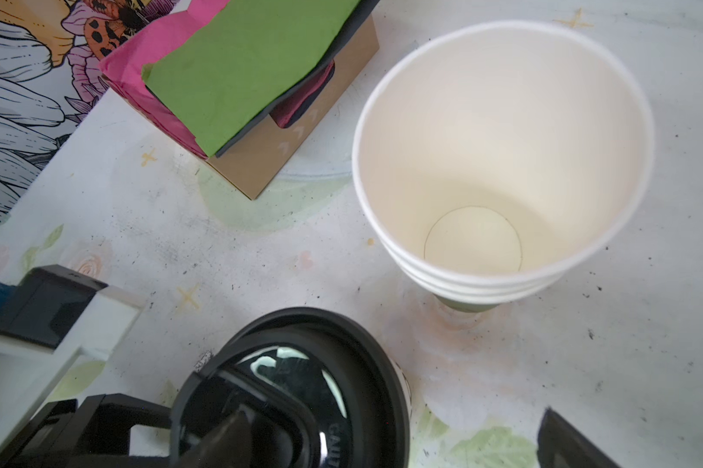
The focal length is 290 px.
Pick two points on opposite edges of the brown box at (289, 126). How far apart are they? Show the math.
Physical size: about 20.0 cm
Opposite edges: (229, 180), (378, 48)
Size in the image = sqrt((378 - 229)^2 + (180 - 48)^2) = 199 px
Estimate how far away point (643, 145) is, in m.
0.079
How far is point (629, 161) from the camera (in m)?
0.081
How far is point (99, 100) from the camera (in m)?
0.392
